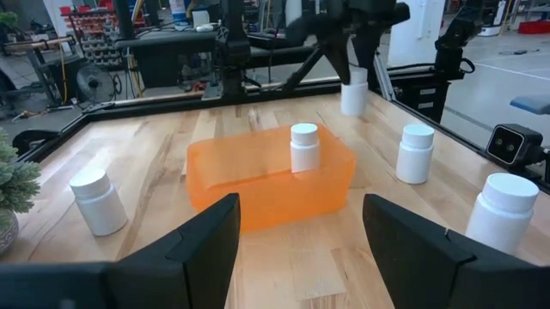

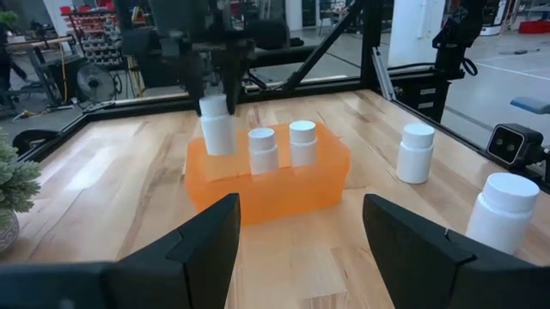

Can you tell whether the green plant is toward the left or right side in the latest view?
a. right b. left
b
